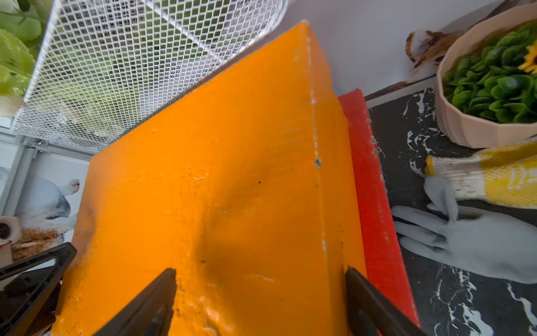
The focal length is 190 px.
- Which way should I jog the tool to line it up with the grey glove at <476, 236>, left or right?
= right
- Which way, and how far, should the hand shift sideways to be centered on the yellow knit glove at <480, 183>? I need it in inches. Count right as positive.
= 12.3
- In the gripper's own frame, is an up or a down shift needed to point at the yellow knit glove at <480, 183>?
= down
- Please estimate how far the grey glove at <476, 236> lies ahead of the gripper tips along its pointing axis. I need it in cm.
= 12.6
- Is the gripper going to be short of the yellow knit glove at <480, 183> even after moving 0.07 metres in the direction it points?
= yes
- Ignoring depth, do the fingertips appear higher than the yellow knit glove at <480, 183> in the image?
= no
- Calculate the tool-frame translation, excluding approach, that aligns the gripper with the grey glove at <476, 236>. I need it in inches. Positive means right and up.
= (11.2, -3.8)
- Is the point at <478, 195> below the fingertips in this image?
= no
